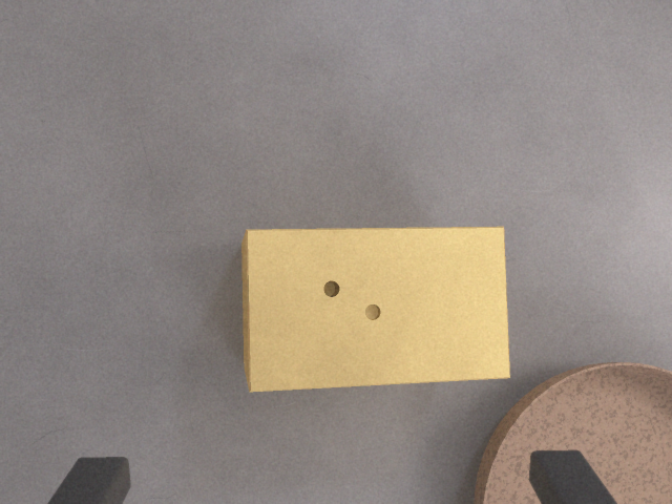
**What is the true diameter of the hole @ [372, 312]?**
approx. 0.005 metres

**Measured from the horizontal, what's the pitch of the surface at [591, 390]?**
approx. 0°

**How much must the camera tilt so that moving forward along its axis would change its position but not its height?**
approx. 80°

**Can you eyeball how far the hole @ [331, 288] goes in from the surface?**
approx. 0.009 metres

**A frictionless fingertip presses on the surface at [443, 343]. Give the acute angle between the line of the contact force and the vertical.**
approx. 0°

